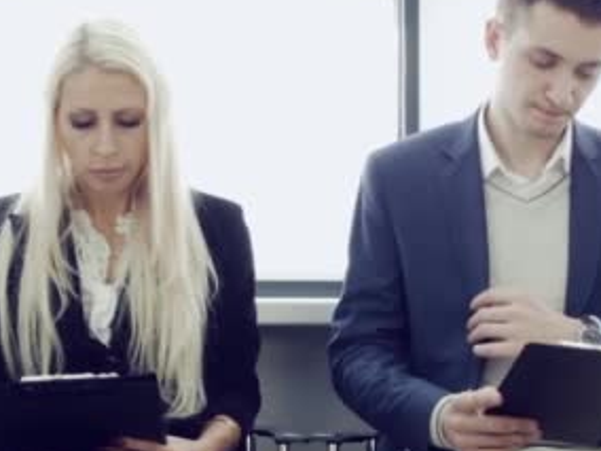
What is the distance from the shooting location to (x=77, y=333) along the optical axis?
2.26 metres

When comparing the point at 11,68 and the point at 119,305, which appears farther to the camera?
the point at 11,68

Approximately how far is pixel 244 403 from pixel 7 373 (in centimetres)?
40

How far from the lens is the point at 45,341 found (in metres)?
2.23

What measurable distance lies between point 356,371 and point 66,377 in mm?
539

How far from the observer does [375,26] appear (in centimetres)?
297

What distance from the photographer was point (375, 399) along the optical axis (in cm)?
217

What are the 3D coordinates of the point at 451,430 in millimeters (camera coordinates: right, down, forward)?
(218, 296, 2012)

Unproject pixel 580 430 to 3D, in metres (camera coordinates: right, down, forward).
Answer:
(0.38, 0.28, 1.89)

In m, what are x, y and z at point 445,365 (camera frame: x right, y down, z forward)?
(0.23, 0.22, 2.24)

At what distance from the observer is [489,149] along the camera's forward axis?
7.60 ft

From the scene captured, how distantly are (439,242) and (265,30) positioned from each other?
90 cm

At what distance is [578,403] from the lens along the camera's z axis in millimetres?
1854

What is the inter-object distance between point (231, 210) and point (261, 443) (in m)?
0.60

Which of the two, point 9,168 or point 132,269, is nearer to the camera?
point 132,269

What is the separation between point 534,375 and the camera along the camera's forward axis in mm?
1845

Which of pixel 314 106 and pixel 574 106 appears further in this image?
pixel 314 106

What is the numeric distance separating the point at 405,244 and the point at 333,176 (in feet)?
2.31

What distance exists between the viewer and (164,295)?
2.27m

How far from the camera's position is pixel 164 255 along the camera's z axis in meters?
2.31

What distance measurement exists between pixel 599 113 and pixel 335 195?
0.58m
